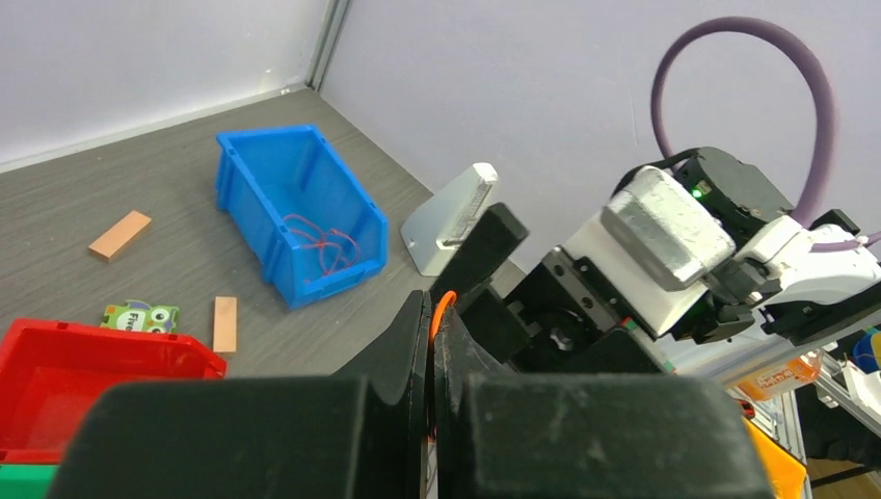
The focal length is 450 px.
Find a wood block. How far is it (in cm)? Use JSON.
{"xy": [114, 239], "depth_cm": 54.0}
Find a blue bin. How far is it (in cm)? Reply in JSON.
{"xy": [289, 187], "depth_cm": 73.8}
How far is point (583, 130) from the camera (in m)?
0.773
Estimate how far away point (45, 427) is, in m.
0.414
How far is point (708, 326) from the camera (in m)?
0.287
